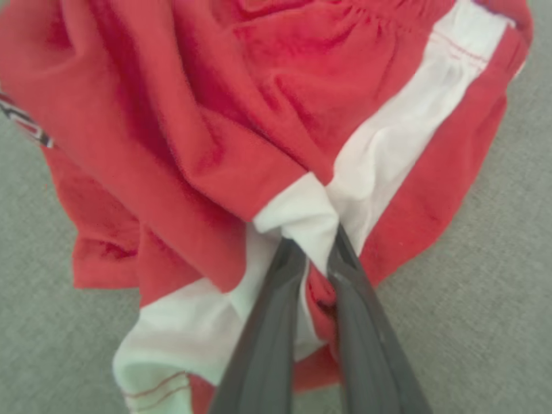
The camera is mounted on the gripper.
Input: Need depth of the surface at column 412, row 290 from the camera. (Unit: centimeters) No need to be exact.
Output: roughly 9 centimeters
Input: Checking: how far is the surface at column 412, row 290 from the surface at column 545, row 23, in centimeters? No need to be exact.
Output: roughly 17 centimeters
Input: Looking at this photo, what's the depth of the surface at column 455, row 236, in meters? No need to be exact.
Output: roughly 0.09 meters
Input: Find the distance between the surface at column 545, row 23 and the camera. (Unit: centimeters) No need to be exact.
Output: roughly 13 centimeters
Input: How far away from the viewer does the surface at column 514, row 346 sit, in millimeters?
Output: roughly 80 millimeters
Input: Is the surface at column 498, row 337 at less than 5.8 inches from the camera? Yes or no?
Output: yes
